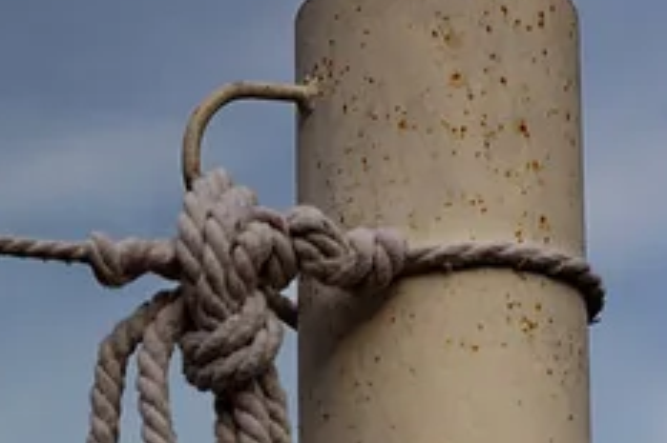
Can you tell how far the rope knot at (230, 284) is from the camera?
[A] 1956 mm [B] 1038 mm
B
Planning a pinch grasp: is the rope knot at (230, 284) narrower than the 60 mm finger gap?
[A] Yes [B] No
A
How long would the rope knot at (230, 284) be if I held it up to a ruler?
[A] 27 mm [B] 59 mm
B
